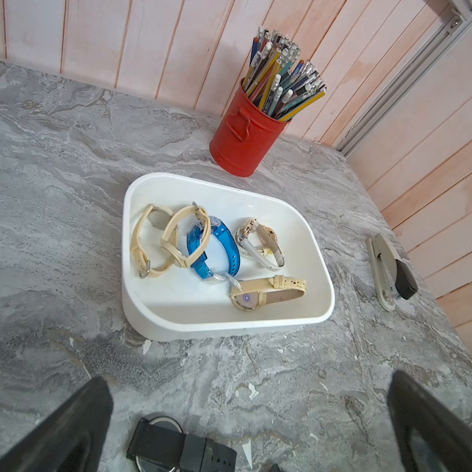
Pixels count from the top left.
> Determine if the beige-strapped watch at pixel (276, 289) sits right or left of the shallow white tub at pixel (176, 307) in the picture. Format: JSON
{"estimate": "right"}
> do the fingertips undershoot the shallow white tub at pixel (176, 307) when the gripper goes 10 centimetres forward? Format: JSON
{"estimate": true}
